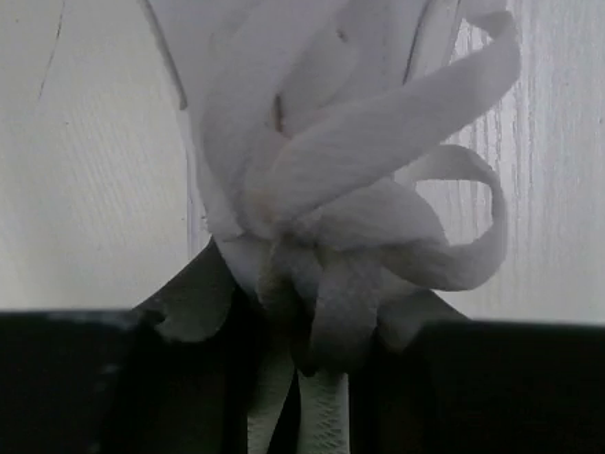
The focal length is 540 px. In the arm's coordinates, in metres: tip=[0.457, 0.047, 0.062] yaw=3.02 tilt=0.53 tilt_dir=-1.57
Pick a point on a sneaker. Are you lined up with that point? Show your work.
Sneaker: pixel (283, 22)
Going straight down, the gripper lands at: (305, 218)
Gap right in the picture ≈ 0.000 m
Gap up in the picture ≈ 0.057 m
Picture right, in the arm's axes = (cos(yaw), sin(yaw)) = (cos(3.02), sin(3.02)) = (-0.993, 0.121)
Picture up, in the arm's axes = (-sin(yaw), cos(yaw)) = (-0.121, -0.993)
Move = gap right × picture right + gap up × picture up = 0.000 × (-0.993, 0.121) + 0.057 × (-0.121, -0.993) = (-0.007, -0.057) m
Target = tip + move = (0.457, 0.047) + (-0.007, -0.057) = (0.450, -0.010) m
Distance to move = √((-0.007)² + (-0.057)²) = 0.057 m
Lined up (within 0.02 m)? 0.057 ≥ 0.02, so no
